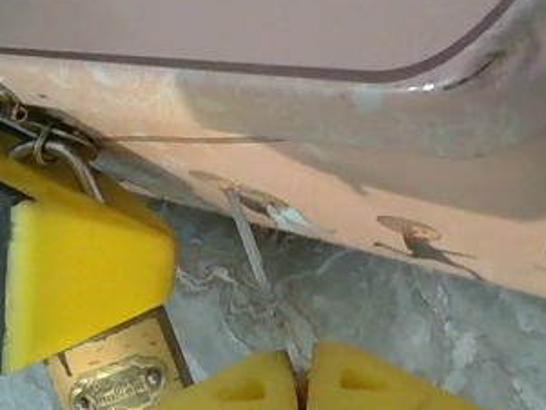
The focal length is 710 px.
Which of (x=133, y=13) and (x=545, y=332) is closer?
(x=133, y=13)

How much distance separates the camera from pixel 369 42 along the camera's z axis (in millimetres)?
83

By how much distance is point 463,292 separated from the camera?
0.598 ft

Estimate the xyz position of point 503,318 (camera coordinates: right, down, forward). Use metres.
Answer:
(0.056, 0.027, 0.175)

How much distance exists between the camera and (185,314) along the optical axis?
239mm

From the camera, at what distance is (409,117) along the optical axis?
0.268ft

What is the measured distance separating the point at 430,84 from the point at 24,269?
9.8 cm

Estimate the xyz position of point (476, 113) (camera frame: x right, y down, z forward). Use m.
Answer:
(0.023, -0.010, 0.078)

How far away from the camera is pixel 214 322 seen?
0.231m

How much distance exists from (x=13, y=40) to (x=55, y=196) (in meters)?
0.033

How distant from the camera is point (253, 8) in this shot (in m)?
0.099

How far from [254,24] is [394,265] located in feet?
0.372

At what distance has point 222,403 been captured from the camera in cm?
7.9

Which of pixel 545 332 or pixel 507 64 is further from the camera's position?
pixel 545 332

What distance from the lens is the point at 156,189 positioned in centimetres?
19.4

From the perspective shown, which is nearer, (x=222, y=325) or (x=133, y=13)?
(x=133, y=13)

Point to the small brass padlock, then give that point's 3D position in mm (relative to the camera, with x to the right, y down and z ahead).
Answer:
[113, 370], at (-36, 37, 167)
